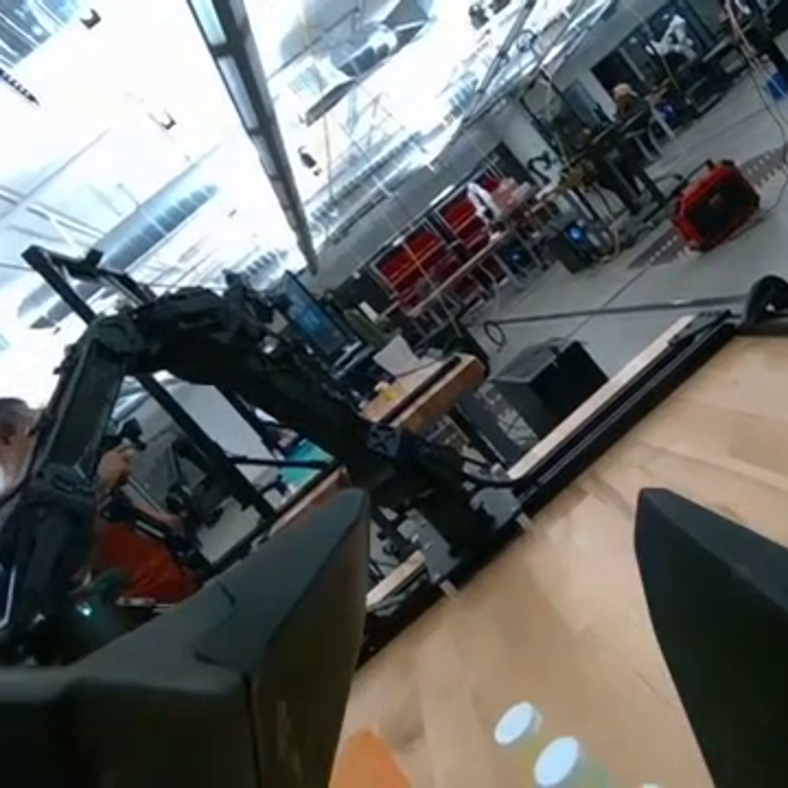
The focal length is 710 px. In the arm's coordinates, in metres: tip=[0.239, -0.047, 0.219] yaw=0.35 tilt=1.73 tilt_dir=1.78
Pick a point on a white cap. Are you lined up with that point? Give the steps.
White cap: at (522, 721)
Spot straight below the gripper: below the image
Error right in the image: about -0.106 m
Error up in the image: about 0.243 m
Image right, in the arm's axes = (cos(yaw), sin(yaw)) = (cos(0.35), sin(0.35)) = (0.939, 0.343)
Image up, in the arm's axes = (-sin(yaw), cos(yaw)) = (-0.343, 0.939)
Move = error right * image right + error up * image up = -0.106 * (0.939, 0.343) + 0.243 * (-0.343, 0.939) = (-0.183, 0.192) m
New position = tip + move = (0.239, -0.047) + (-0.183, 0.192) = (0.056, 0.145) m
Distance to move = sqrt((-0.183)^2 + 0.192^2) = 0.265 m
Lined up (within 0.02 m)? 0.265 >= 0.02, so no
